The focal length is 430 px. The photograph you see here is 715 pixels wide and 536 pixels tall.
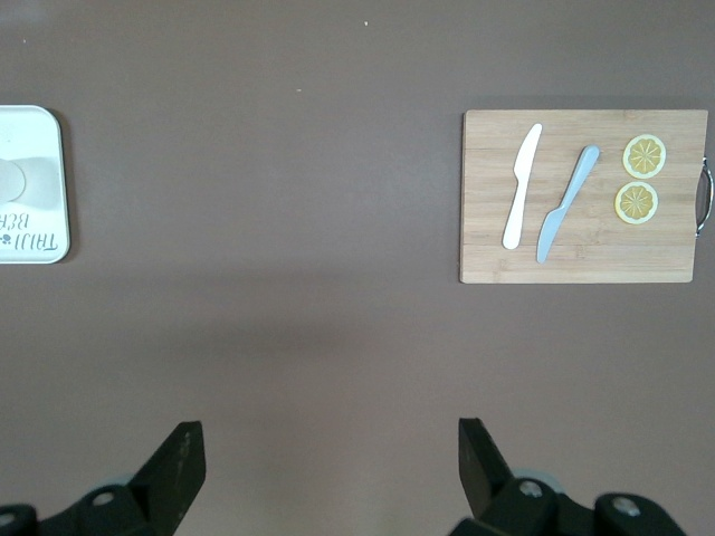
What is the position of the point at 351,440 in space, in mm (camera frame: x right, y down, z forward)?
(-14, 260, 655)

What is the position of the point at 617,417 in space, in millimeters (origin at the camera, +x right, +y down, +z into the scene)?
(387, 222, 645)

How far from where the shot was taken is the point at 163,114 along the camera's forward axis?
601 millimetres

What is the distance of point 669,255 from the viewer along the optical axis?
60.6 centimetres

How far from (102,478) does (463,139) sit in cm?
74.6

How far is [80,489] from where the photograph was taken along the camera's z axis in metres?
0.670

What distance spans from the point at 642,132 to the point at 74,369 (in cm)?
88.7

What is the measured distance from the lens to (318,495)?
66.6 cm

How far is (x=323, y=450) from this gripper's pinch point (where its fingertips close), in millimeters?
541

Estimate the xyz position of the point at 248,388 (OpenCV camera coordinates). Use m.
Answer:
(-0.167, 0.178, 0.647)

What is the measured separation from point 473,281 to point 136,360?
50.9cm

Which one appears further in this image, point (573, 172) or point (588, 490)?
point (588, 490)

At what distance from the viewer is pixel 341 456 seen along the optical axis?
2.160 feet

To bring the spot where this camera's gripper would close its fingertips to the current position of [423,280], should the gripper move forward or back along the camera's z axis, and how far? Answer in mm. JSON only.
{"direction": "forward", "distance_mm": 461}

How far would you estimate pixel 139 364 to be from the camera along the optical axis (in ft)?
2.116

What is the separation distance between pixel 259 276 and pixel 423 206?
0.841ft

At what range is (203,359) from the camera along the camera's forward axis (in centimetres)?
64.3

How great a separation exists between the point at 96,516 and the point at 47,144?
2.212ft

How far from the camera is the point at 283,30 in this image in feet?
1.923

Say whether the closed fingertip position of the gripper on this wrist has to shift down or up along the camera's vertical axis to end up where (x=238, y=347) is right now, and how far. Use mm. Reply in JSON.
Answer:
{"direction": "down", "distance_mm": 56}

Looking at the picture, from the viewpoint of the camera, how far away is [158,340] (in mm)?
640

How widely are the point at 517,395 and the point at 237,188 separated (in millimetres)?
511

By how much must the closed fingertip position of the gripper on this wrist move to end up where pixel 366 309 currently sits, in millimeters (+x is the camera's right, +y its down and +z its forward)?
(21, -1, 467)

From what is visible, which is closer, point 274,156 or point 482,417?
point 274,156
